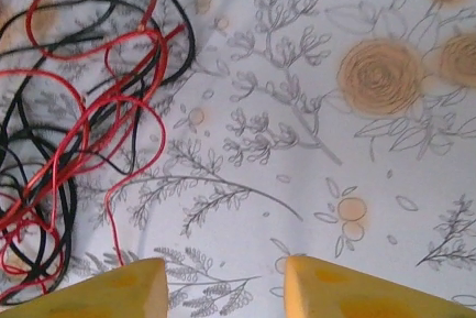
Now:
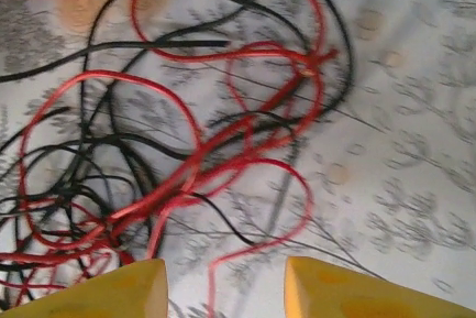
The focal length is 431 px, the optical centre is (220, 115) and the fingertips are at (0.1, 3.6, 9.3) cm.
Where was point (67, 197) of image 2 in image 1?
out of view
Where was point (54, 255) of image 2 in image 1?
out of view
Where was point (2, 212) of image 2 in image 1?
out of view
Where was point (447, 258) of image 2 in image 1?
[282, 157]
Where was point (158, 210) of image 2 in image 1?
[65, 178]
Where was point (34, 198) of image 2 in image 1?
out of view
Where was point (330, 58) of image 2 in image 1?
[179, 32]
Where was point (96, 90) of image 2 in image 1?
[7, 100]
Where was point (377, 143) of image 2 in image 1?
[221, 86]
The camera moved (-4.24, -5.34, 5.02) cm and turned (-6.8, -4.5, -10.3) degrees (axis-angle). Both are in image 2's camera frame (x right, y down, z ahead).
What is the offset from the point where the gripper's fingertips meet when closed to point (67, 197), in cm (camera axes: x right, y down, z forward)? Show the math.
Match in image 1: out of view, so can't triangulate
Estimated depth ≈ 22.8 cm
Right of the camera = (x - centre x) × depth / focal length = (67 - 220) × 22.8 / 431 = -8.1 cm
Down from the camera = (y - centre y) × depth / focal length = (197 - 115) × 22.8 / 431 = 4.3 cm
Offset = (right, down, depth) - fingertips = (-8.1, 4.3, 22.8) - (0.1, 3.6, 9.3) = (-8.2, 0.7, 13.5) cm
Would the fingertips close on that exact spot? no
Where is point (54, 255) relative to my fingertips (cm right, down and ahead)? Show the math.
Match in image 1: out of view, so can't triangulate
Estimated depth ≈ 21.2 cm
Right of the camera ≈ -8.3 cm
Down from the camera ≈ 7.0 cm
Offset = (right, down, depth) - fingertips = (-8.3, 7.0, 21.2) - (0.1, 3.6, 9.3) = (-8.4, 3.4, 11.9) cm
Would the fingertips close on that exact spot? no
